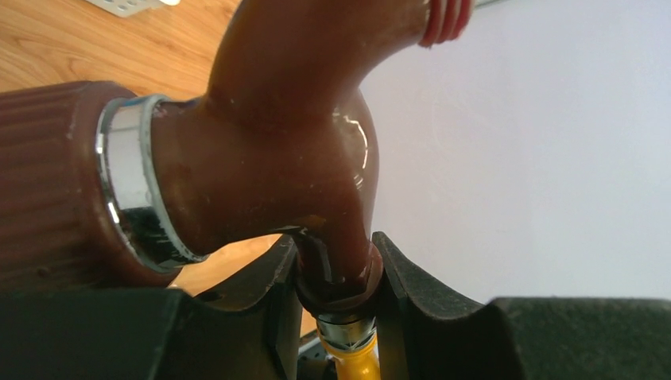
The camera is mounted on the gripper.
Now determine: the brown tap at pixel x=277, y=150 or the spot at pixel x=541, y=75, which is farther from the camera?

the spot at pixel x=541, y=75

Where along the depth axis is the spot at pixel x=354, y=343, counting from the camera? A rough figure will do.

123 millimeters

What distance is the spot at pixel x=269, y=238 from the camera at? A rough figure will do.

585 millimeters

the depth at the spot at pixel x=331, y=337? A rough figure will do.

122 millimeters

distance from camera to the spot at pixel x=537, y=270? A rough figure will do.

711 millimeters

